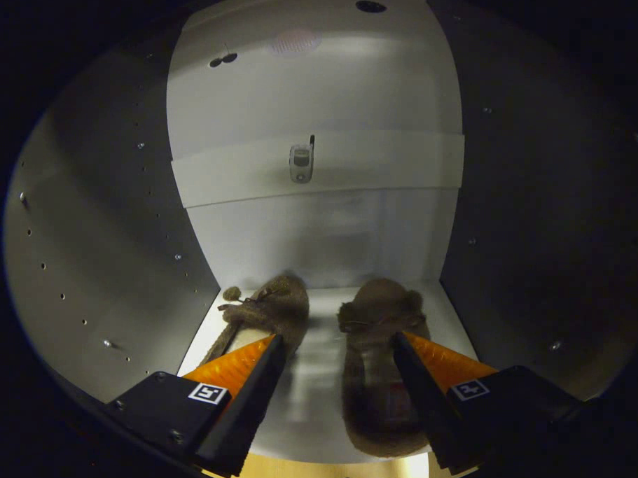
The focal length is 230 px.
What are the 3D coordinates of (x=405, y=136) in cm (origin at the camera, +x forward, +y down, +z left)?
(20.4, -12.3, -8.6)

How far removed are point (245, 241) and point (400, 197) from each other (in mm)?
202

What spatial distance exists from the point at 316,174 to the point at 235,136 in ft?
0.34

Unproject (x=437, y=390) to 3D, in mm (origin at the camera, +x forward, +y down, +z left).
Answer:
(66, 72, -47)

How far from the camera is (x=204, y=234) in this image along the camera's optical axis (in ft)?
0.94

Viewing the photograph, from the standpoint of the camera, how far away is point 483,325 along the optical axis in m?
0.17

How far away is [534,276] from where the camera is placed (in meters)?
0.11

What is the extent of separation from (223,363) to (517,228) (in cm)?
23.0

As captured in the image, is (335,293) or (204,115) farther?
(335,293)

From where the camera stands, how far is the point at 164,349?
0.605ft

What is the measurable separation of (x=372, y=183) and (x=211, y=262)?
25.7 centimetres

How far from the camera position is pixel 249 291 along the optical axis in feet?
1.11

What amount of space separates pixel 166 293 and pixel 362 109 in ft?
1.02

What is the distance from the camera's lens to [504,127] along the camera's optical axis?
0.12m

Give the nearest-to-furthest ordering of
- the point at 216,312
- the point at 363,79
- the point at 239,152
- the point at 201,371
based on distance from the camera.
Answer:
the point at 201,371
the point at 363,79
the point at 239,152
the point at 216,312

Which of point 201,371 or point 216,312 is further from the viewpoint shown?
point 216,312

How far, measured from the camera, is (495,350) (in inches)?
5.70

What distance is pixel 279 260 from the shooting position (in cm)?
30.3

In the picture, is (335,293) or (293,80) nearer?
(293,80)

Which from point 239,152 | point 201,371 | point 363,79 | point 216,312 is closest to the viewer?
point 201,371

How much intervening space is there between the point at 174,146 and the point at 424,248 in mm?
354

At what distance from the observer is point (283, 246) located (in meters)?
0.29

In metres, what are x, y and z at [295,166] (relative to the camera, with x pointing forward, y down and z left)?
(0.233, -0.088, 0.026)
